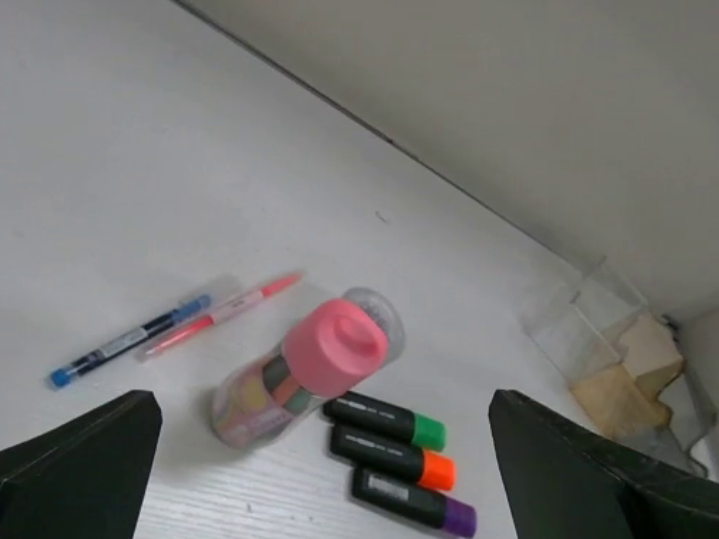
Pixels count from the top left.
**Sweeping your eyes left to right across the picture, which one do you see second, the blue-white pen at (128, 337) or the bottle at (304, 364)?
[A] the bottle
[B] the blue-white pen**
A

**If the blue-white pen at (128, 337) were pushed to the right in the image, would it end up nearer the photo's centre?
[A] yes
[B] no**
A

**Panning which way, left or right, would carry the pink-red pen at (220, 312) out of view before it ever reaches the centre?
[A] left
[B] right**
B

